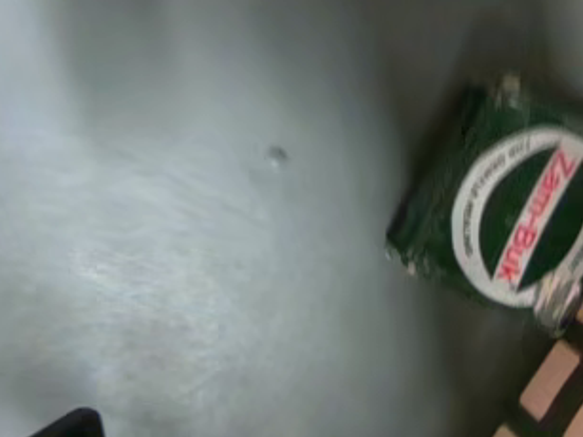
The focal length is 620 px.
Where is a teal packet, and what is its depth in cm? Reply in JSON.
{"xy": [523, 200], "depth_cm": 18.8}
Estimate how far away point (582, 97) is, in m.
0.21
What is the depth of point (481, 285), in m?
0.19
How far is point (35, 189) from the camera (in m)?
0.17
